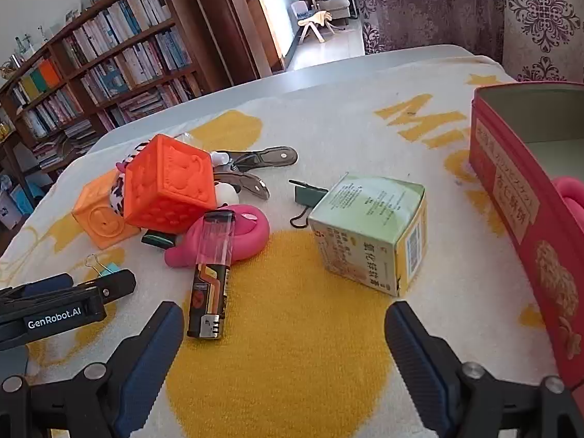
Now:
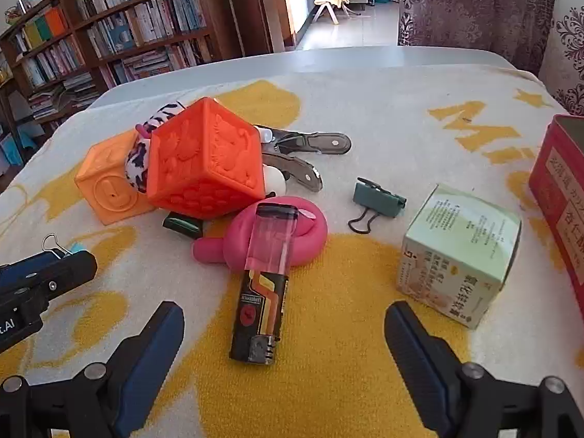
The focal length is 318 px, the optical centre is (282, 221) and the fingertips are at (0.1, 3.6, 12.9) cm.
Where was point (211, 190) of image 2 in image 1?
[170, 206]
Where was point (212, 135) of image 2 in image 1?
[166, 162]
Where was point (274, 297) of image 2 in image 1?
[216, 282]
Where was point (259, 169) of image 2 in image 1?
[211, 186]
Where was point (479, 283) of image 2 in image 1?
[376, 248]
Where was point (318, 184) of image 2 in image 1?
[265, 193]
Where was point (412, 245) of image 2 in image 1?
[317, 225]
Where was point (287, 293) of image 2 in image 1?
[230, 280]
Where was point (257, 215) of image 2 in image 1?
[204, 221]
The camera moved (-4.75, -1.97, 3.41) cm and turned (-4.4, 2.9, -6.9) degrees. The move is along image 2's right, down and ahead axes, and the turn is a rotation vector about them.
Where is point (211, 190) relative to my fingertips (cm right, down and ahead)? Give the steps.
Same point in image 1: (170, 206)
Lens distortion: too large to triangulate
Estimated depth: about 17.2 cm
Right of the camera: about -4.0 cm
Down from the camera: about -1.8 cm
From the fingertips = (right, down, depth) - fingertips = (-4.0, -1.8, 17.2) - (0.1, 3.6, 12.9) = (-4.1, -5.4, 4.3) cm
Is that point where the fingertips would close? no
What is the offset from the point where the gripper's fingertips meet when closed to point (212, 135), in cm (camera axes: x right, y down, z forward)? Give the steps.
Same point in image 1: (166, 162)
Lens distortion: too large to triangulate
Estimated depth: about 16.8 cm
Right of the camera: about -3.9 cm
Down from the camera: about -4.8 cm
From the fingertips = (right, down, depth) - fingertips = (-3.9, -4.8, 16.8) - (0.1, 3.6, 12.9) = (-4.0, -8.4, 3.9) cm
Is that point where the fingertips would close? no
